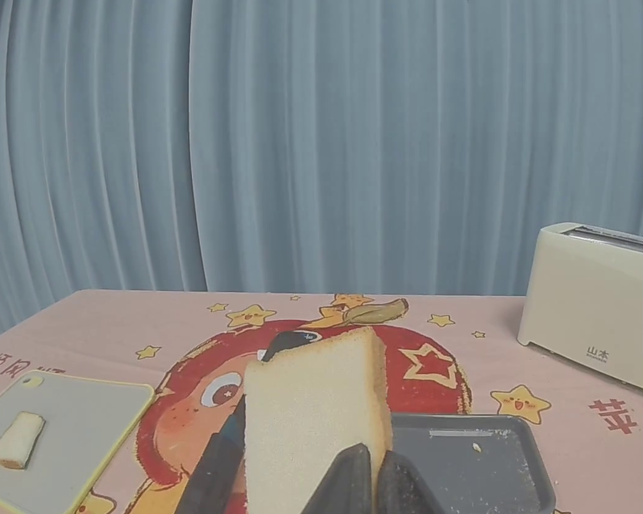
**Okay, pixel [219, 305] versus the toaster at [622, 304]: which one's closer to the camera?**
The toaster at [622, 304].

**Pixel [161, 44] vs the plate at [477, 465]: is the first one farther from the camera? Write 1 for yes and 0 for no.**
1

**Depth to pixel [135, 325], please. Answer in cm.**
51.8 cm.

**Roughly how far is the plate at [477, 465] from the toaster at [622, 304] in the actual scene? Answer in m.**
0.234 m.

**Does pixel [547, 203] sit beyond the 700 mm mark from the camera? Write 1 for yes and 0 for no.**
1

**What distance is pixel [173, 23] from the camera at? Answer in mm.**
961 mm.

